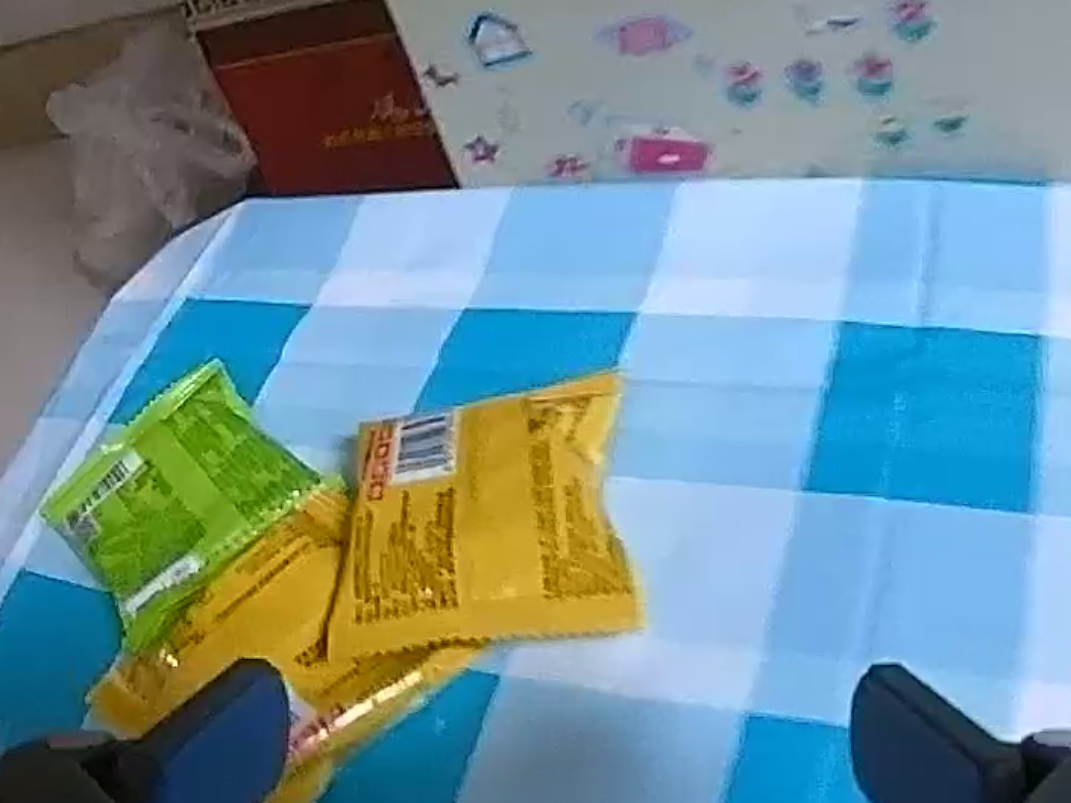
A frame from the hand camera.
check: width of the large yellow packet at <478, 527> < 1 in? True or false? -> false
